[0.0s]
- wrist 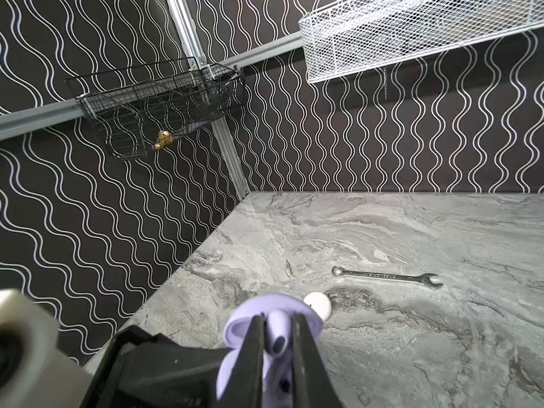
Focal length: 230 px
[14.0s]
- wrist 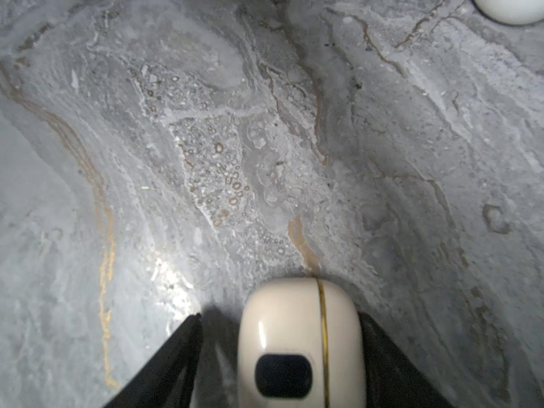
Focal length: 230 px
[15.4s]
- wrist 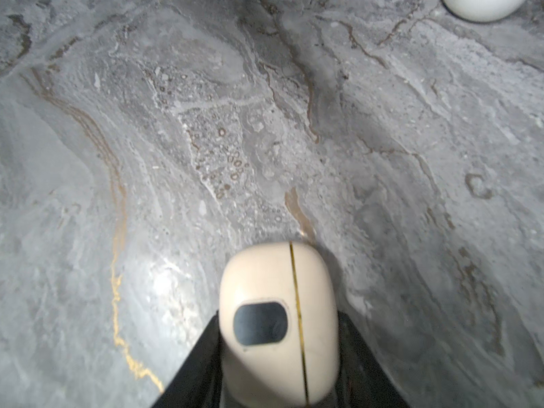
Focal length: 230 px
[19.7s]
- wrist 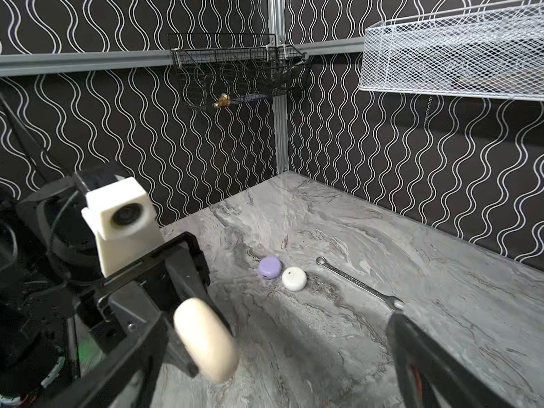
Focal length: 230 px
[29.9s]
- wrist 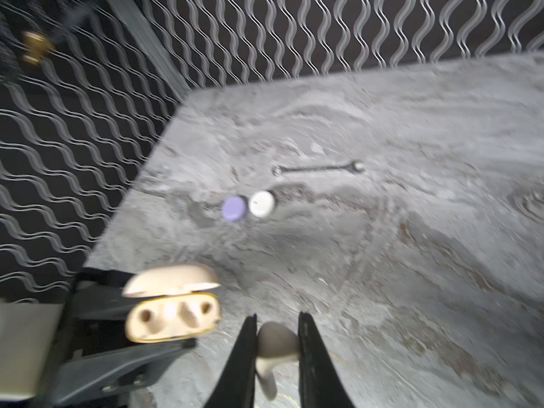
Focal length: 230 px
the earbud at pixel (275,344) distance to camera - 91 mm.
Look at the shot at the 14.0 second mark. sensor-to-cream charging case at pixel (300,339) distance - 78 mm.
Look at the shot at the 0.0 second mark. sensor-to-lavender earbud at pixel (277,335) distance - 93 mm.
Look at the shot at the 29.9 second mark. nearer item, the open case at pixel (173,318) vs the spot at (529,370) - The open case at pixel (173,318).
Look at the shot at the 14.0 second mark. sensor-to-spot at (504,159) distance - 110 mm.
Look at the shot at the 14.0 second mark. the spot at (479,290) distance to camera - 99 mm.
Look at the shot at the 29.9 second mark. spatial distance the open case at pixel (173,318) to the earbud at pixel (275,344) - 83 mm.
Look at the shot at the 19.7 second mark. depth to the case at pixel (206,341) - 139 mm.
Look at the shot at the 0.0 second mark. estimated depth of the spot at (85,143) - 474 mm.
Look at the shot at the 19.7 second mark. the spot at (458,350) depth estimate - 338 mm.
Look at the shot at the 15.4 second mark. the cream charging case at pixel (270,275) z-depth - 85 mm.
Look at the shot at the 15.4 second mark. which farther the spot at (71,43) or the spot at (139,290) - The spot at (71,43).
